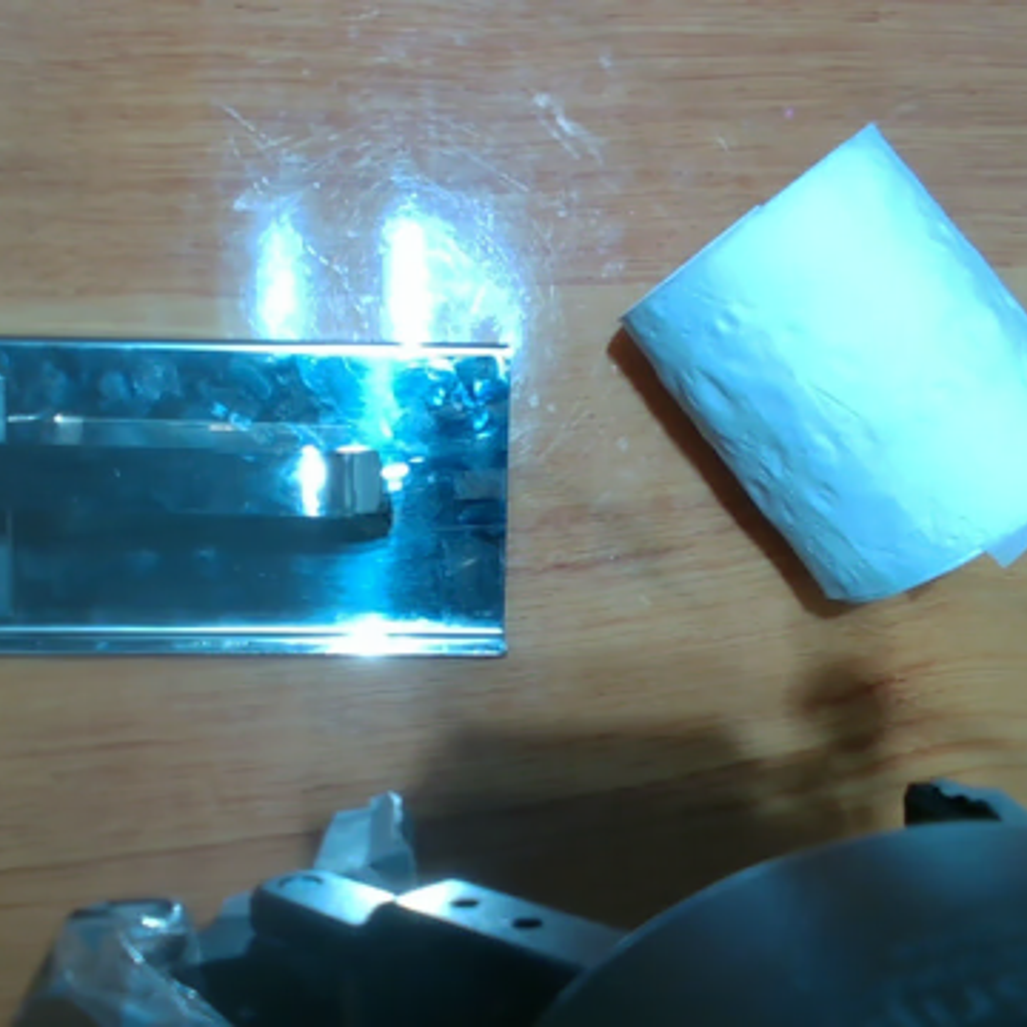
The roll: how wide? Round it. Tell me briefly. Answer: 12 cm or so.
